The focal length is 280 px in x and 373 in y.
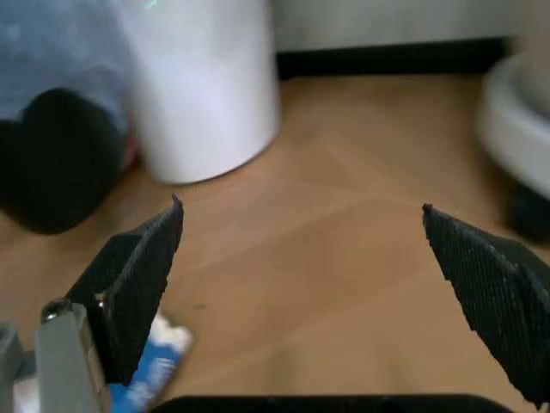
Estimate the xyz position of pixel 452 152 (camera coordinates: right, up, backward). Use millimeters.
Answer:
(316, 75, -482)

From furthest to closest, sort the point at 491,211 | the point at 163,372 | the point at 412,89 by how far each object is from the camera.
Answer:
the point at 412,89 > the point at 491,211 > the point at 163,372

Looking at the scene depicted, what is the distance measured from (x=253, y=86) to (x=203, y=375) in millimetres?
413

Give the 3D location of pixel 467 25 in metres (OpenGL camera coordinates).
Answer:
(0.456, 0.322, -0.640)

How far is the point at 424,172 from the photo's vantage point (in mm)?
462

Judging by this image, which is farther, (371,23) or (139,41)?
(371,23)

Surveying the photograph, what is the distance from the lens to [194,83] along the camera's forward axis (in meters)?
0.495

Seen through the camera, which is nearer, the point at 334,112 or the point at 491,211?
the point at 491,211

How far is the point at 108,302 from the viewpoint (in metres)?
0.071

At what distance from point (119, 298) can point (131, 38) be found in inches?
19.32

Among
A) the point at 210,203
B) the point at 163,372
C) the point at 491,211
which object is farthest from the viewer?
the point at 210,203

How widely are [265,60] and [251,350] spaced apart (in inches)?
17.47

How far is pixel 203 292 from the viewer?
39.7 cm

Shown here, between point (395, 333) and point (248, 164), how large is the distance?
40.0cm

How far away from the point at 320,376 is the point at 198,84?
0.407m

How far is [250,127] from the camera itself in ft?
1.908

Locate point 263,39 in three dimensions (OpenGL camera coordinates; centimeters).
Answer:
(-1.8, 26.1, -56.7)

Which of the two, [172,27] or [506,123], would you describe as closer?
[506,123]

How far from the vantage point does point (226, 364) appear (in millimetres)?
319

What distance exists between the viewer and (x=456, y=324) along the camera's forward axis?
0.955 ft

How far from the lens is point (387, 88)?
2.339ft

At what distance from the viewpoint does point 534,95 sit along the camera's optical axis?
0.323 m

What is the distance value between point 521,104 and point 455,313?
212 millimetres
